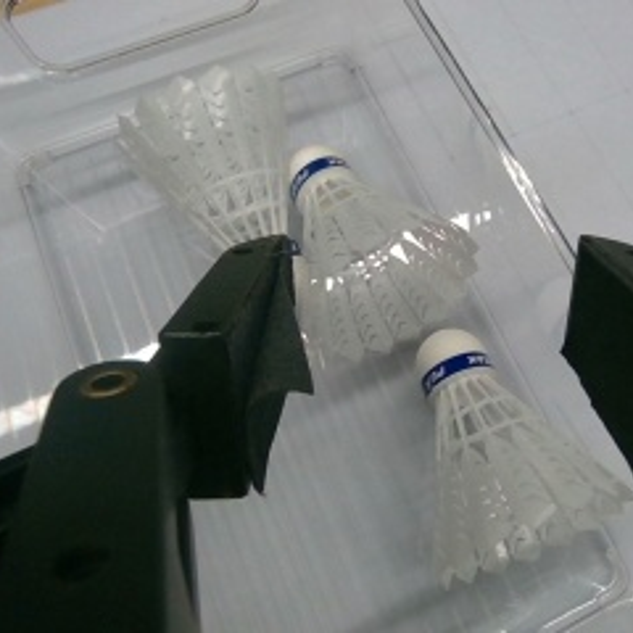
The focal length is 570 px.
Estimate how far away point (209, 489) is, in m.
0.09
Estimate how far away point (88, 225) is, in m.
0.23
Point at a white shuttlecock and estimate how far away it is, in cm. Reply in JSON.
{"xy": [204, 133], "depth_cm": 18.6}
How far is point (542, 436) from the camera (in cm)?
16.4
